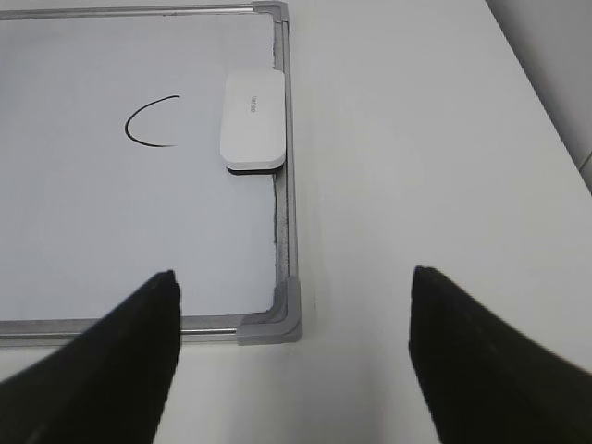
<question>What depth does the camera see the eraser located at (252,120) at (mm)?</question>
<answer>Close to 437 millimetres.</answer>
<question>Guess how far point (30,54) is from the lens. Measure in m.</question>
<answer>Around 0.545 metres.</answer>
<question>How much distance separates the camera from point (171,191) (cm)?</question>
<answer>That's 41.5 centimetres.</answer>
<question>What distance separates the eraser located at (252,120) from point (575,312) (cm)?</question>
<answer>I'd say 31.6 centimetres.</answer>
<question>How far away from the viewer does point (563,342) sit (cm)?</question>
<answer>I'd say 33.4 centimetres.</answer>
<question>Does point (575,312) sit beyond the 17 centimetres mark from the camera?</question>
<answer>Yes.</answer>
